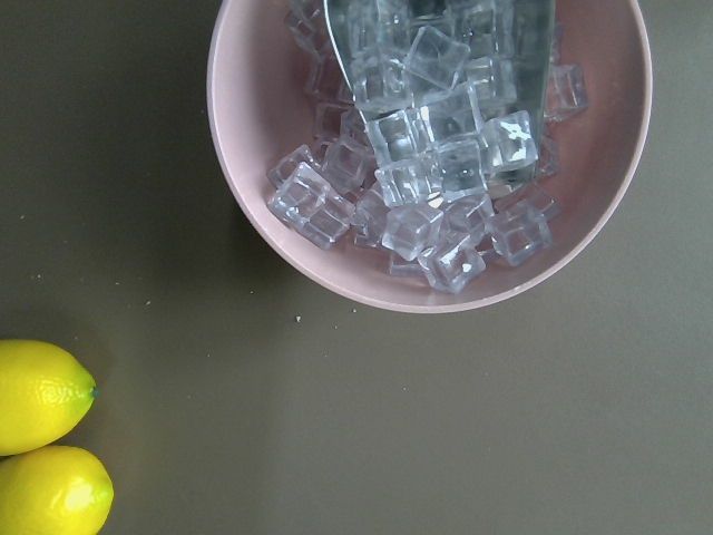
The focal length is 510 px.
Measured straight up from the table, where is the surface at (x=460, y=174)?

0.090 m

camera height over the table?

0.334 m

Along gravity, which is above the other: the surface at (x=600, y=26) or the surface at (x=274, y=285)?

the surface at (x=600, y=26)

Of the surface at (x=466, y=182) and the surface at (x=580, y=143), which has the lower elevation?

the surface at (x=580, y=143)

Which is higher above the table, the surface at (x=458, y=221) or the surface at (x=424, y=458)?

the surface at (x=458, y=221)

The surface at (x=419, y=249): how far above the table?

0.076 m

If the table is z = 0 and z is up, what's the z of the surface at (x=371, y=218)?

0.062 m

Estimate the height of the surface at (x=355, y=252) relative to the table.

0.046 m

